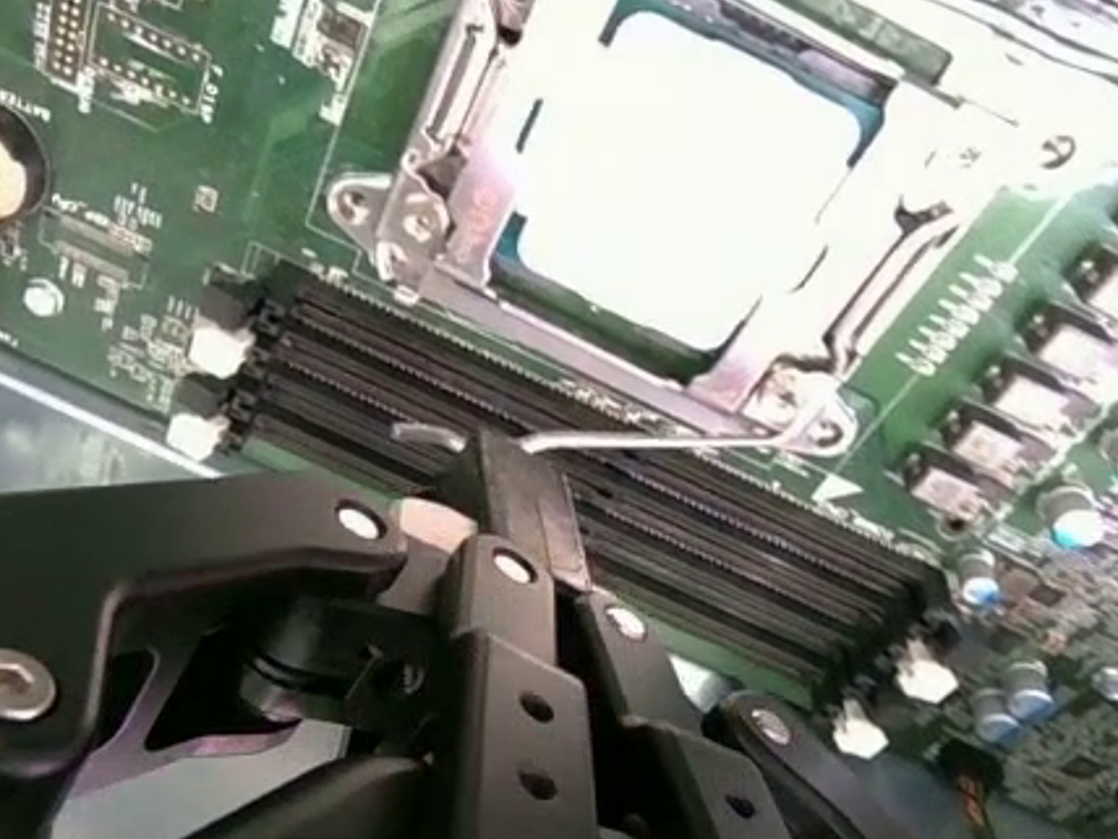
open gripper how much for the cpu?
The cpu: about 45 millimeters.
The thin lever is how far from the camera?
194 millimeters.
Estimate the distance from the camera to the socket.
Looks like 174 millimeters.
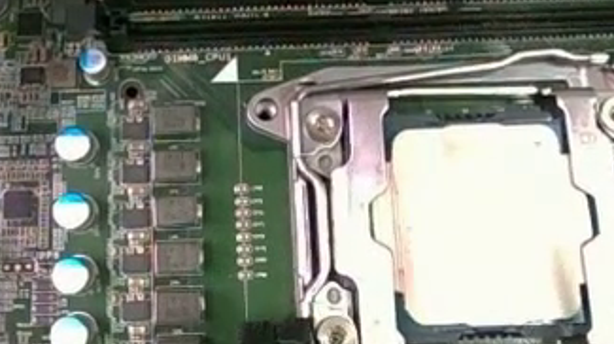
The cpu is how far from the camera?
167 millimeters.
Estimate the distance from the camera to the green motherboard.
Looks like 174 millimeters.
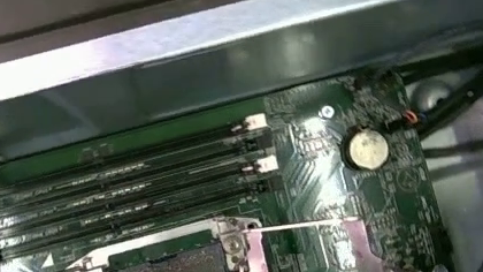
The coin battery is how far from the camera?
227 millimeters.
